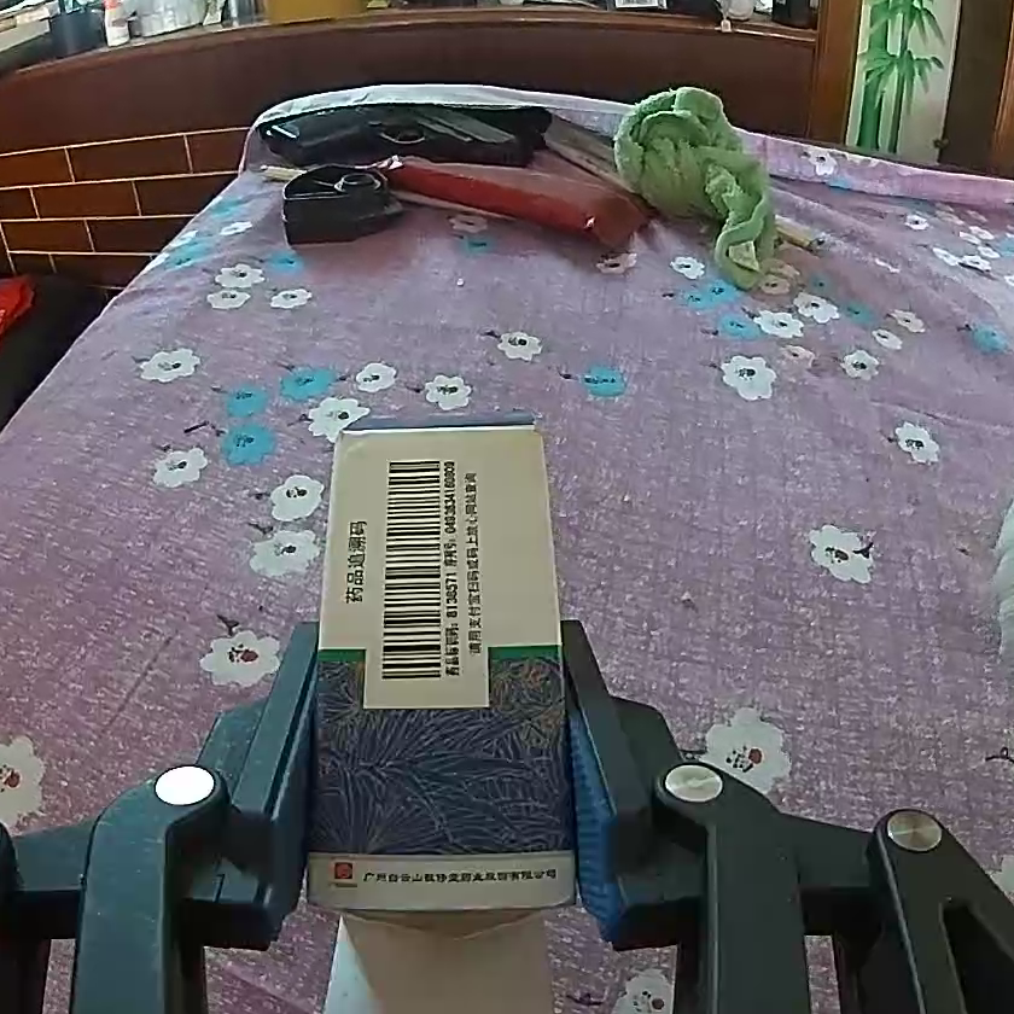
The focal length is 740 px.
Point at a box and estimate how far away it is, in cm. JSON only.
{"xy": [441, 784], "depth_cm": 8.9}
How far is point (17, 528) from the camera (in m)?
0.222
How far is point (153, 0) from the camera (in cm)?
72.6
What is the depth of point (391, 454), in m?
0.120
